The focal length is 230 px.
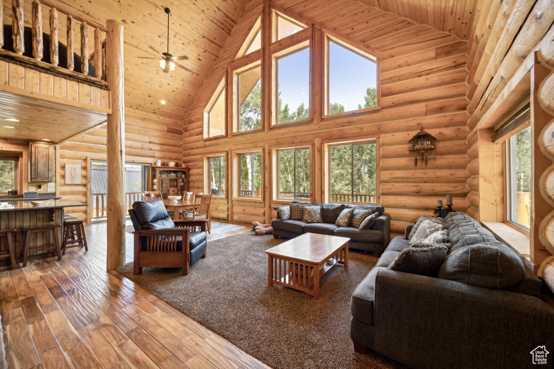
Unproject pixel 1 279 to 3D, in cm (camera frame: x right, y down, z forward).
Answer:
(-361, 125, 297)

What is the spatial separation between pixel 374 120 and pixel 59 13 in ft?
24.7

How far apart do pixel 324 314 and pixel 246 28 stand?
790 centimetres

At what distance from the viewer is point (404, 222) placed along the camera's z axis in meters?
4.70

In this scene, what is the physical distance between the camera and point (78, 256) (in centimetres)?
398

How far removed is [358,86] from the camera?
18.7 feet

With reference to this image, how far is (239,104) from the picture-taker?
768cm

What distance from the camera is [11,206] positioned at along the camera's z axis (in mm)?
3570

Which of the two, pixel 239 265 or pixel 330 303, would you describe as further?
pixel 239 265

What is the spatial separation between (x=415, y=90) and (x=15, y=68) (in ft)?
20.3

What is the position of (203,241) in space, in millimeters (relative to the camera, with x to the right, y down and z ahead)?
(-1214, 950, 3760)

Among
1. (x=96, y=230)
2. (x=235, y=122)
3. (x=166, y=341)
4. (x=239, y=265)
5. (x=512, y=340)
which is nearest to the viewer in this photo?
(x=512, y=340)

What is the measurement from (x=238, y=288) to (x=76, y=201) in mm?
6638

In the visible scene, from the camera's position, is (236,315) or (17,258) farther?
(17,258)

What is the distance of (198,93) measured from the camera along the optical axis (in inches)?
340

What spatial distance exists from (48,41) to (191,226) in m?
3.73

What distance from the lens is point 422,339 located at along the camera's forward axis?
1.48 metres

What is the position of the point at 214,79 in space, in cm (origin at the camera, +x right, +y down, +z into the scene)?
(-222, -374, 805)

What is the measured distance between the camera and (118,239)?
3484 mm

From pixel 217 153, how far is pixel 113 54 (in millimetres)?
4517

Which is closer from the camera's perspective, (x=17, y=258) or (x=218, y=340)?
(x=218, y=340)

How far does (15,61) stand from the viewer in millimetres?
2725

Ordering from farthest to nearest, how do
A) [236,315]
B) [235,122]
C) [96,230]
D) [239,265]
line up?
[235,122]
[96,230]
[239,265]
[236,315]
